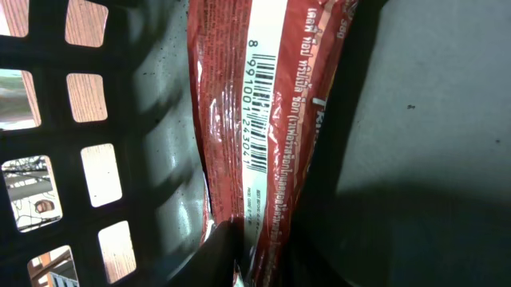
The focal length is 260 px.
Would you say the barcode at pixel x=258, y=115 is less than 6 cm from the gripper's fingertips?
Yes.
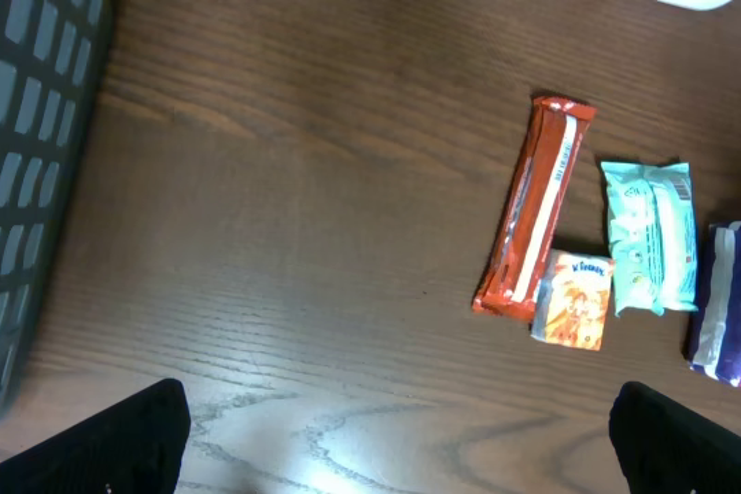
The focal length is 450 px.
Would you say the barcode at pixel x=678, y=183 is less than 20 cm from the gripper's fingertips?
No.
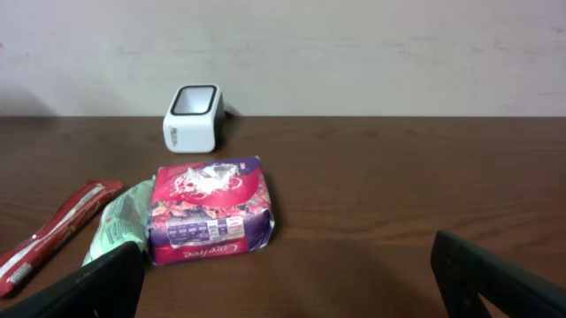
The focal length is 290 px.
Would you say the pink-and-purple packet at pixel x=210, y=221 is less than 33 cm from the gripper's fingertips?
Yes.
